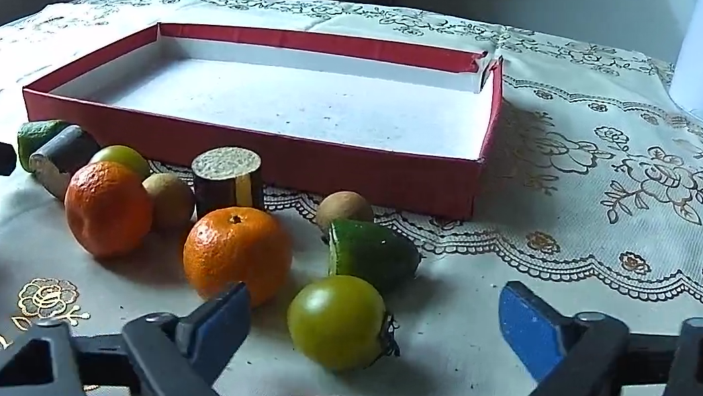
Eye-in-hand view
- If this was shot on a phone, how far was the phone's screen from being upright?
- approx. 33°
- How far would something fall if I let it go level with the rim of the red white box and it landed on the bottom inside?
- approx. 3 centimeters
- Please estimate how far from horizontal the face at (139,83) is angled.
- approx. 1°
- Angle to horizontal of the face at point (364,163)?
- approx. 86°
